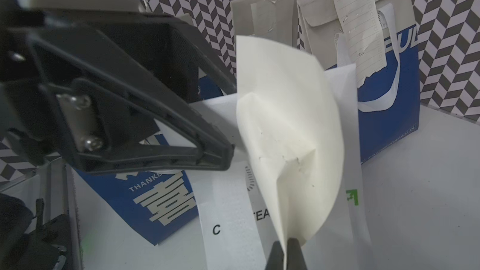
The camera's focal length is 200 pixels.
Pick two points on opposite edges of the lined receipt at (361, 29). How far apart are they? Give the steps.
True size ≈ 5.7 cm
Edge pixels: (345, 34), (380, 24)
Size in pixels = √((380 - 345)² + (34 - 24)²) = 36 px
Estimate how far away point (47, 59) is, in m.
0.081
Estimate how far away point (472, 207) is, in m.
0.313
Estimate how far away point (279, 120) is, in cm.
9.6
